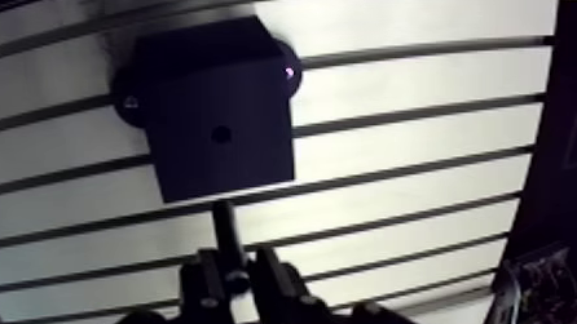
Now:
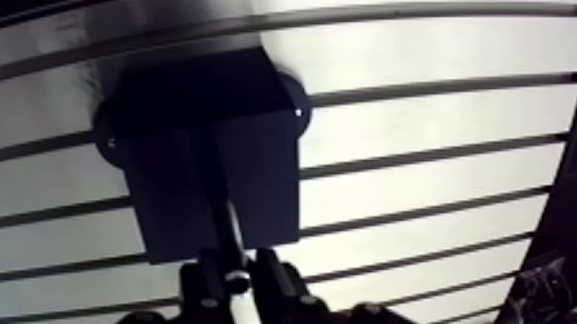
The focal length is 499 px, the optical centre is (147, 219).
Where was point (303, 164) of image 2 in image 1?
[295, 123]
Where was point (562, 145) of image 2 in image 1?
[540, 106]
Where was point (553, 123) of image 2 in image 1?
[528, 83]
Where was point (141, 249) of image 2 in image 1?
[158, 205]
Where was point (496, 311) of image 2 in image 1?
[491, 274]
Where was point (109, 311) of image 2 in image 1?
[124, 272]
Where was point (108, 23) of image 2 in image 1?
out of view
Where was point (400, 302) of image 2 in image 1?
[391, 264]
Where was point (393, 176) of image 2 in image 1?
[382, 134]
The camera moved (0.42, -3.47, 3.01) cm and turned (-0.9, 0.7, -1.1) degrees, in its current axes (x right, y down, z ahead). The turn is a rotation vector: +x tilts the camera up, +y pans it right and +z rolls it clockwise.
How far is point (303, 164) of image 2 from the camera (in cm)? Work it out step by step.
Same point in image 1: (295, 123)
Lens distortion: too large to triangulate
Depth by eye ≈ 28.9 cm
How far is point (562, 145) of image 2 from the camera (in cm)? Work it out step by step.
Same point in image 1: (540, 106)
Lens distortion: too large to triangulate
Depth by eye ≈ 27.2 cm
